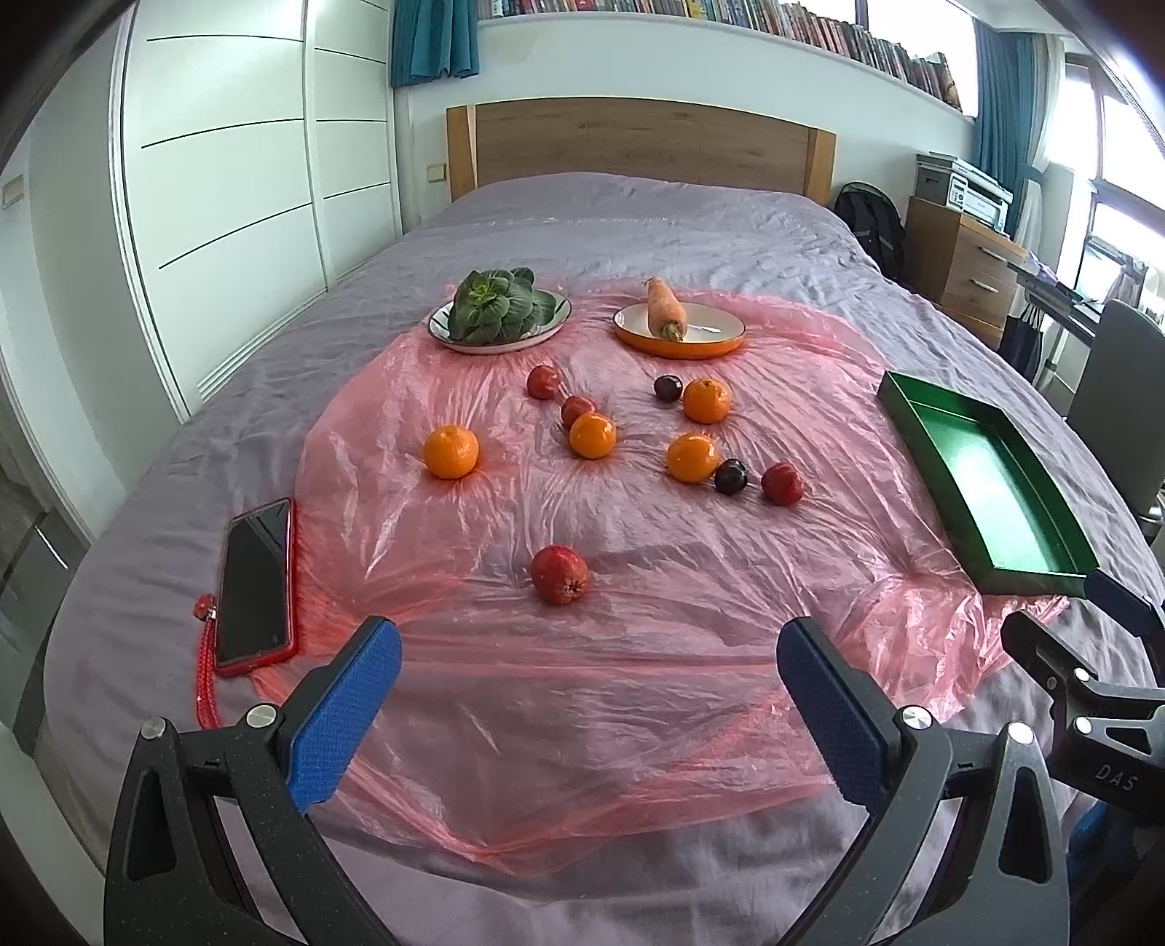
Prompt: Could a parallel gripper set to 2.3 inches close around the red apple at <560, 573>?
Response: yes

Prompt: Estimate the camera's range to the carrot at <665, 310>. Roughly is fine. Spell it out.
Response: twenty inches

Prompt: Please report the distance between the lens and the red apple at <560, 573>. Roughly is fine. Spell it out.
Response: ten inches

